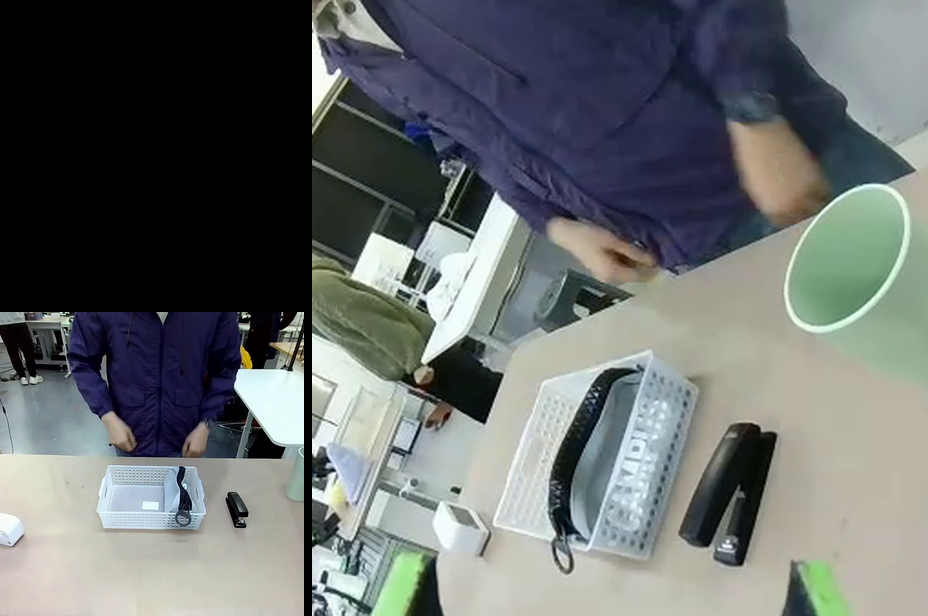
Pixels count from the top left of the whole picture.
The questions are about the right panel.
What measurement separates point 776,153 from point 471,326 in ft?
4.73

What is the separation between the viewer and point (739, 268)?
0.74 meters

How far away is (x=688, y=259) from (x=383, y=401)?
6.366 feet

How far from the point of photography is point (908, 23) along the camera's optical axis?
7.193 ft

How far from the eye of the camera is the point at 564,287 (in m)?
2.82

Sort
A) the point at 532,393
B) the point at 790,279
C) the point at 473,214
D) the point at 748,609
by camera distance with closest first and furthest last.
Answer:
the point at 790,279
the point at 748,609
the point at 532,393
the point at 473,214

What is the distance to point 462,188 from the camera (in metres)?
5.99

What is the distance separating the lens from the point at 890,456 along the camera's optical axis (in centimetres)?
43.6

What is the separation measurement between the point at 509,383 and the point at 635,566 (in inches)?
27.96

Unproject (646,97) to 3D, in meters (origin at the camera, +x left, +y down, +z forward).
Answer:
(-0.031, -0.232, 0.700)

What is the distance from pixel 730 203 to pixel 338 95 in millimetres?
6622

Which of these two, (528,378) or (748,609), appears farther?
(528,378)

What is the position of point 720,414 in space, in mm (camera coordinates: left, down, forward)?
(-101, 104, 642)

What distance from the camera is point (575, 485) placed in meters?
0.64

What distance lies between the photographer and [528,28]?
648 millimetres

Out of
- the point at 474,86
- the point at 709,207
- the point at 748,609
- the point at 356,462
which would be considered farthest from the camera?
the point at 356,462

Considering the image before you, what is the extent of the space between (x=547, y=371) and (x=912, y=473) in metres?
0.79

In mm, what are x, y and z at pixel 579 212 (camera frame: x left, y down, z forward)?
(54, -128, 874)

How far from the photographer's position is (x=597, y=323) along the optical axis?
103.9 centimetres

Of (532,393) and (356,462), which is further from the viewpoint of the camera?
(356,462)

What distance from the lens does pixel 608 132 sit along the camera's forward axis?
0.73 metres

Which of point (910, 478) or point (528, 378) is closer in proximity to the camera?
point (910, 478)

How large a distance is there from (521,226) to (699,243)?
1276mm
